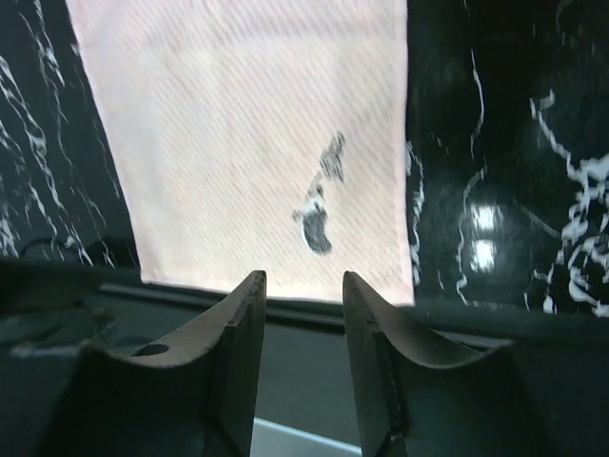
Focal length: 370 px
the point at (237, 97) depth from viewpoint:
10 in.
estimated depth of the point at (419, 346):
3 in.
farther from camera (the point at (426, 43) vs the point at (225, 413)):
The point at (426, 43).
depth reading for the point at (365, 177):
9 in.
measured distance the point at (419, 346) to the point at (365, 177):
7 in.
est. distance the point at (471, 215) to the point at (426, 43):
4 in.
